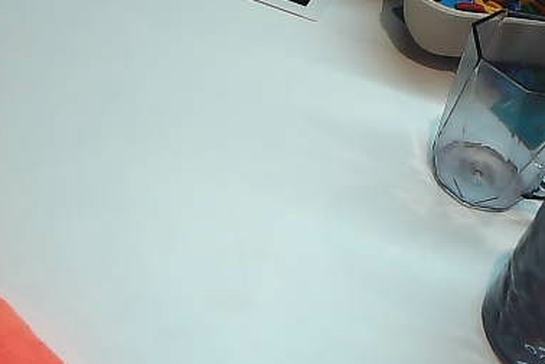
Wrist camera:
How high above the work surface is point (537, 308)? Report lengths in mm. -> 49 mm
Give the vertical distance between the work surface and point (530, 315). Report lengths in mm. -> 42 mm
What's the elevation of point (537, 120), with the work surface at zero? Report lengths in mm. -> 82 mm
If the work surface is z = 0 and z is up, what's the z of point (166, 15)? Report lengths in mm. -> 0 mm
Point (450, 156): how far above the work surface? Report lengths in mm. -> 25 mm
